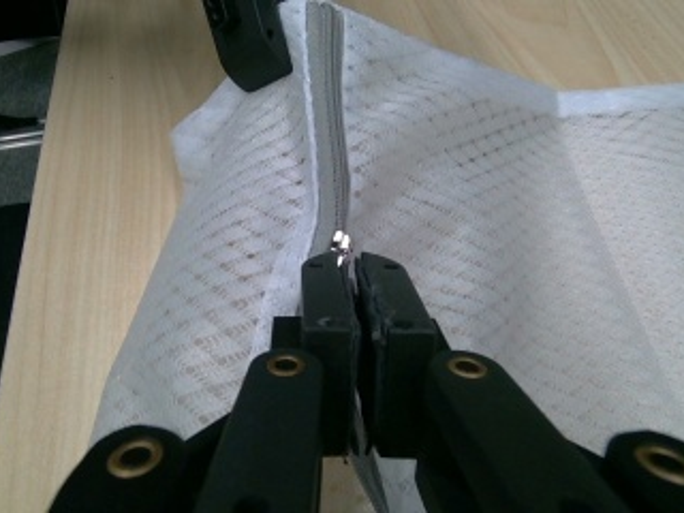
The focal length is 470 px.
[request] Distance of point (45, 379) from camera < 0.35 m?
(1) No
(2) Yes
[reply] 2
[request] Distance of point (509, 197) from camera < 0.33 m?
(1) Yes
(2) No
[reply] 1
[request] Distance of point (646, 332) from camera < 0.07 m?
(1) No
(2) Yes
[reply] 1
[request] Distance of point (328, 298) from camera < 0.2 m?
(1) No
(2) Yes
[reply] 2
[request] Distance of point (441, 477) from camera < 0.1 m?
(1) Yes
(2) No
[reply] 1
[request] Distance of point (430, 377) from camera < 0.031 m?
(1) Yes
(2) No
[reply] 2
